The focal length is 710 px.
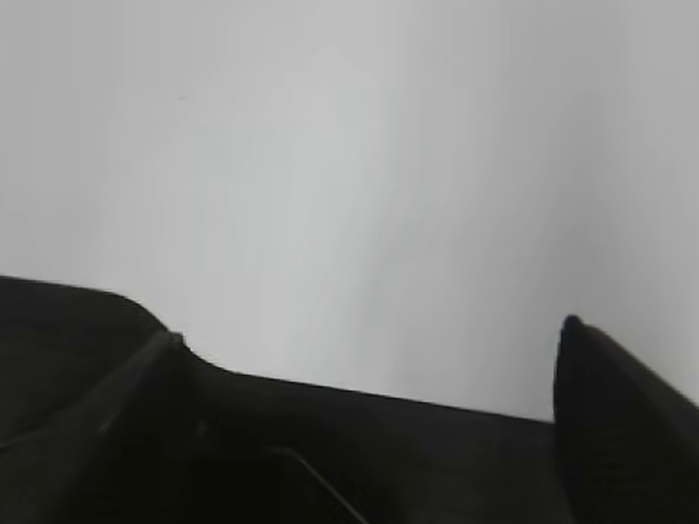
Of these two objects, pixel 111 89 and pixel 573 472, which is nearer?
pixel 573 472

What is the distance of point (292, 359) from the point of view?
0.987 feet

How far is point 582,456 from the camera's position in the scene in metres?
0.110

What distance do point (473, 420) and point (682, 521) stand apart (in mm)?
225

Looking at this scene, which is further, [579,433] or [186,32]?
[186,32]

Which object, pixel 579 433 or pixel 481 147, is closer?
pixel 579 433

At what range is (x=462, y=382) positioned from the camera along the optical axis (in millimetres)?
291

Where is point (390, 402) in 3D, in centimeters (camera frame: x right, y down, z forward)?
(1.8, 6.0, 31.0)

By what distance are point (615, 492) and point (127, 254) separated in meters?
0.259

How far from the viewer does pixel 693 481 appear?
0.255 feet

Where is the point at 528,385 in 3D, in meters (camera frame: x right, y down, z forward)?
(0.072, 0.050, 0.288)

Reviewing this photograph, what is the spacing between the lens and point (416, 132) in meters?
0.312

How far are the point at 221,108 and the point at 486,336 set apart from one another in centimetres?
15.5

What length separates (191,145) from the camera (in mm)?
322

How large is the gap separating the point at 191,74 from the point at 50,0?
0.264 ft

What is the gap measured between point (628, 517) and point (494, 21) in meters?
0.267

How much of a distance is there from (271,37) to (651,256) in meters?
0.194

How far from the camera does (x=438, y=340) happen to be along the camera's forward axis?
29.6 centimetres

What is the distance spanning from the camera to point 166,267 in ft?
1.029

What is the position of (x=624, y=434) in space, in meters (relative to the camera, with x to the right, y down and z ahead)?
(0.037, 0.023, 0.096)

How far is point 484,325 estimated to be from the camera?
0.966 ft
